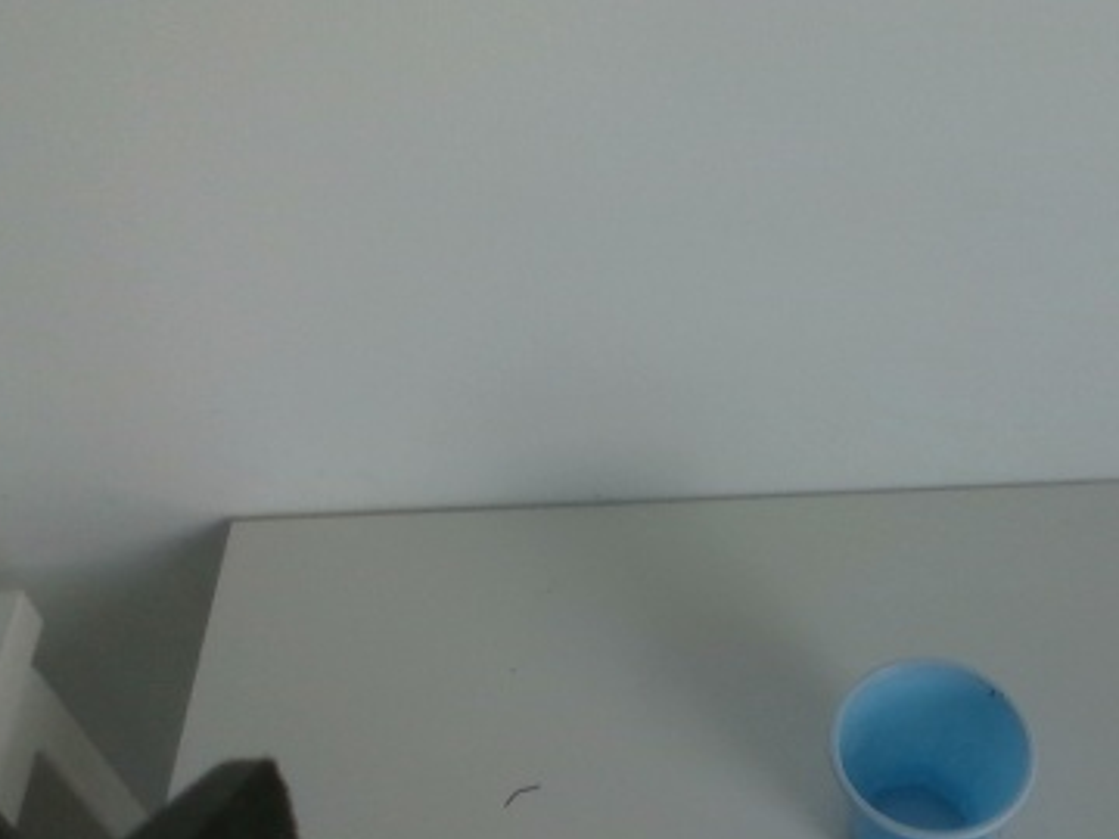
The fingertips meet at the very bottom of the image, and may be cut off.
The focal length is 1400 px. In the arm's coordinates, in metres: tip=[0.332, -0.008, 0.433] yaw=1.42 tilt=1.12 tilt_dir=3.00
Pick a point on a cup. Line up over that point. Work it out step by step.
Cup: at (930, 775)
Where the gripper would land: below the picture
Error right in the picture ≈ 0.078 m
Error up in the picture ≈ 0.225 m
Picture right, in the arm's axes = (cos(yaw), sin(yaw)) = (cos(1.42), sin(1.42)) = (0.150, 0.989)
Picture up, in the arm's axes = (-sin(yaw), cos(yaw)) = (-0.989, 0.150)
Move = error right × picture right + error up × picture up = 0.078 × (0.150, 0.989) + 0.225 × (-0.989, 0.150) = (-0.211, 0.111) m
New position = tip + move = (0.332, -0.008) + (-0.211, 0.111) = (0.121, 0.103) m
Length of the move = √((-0.211)² + 0.111²) = 0.238 m
Lined up to begin with (within 0.02 m)? 0.238 ≥ 0.02, so no
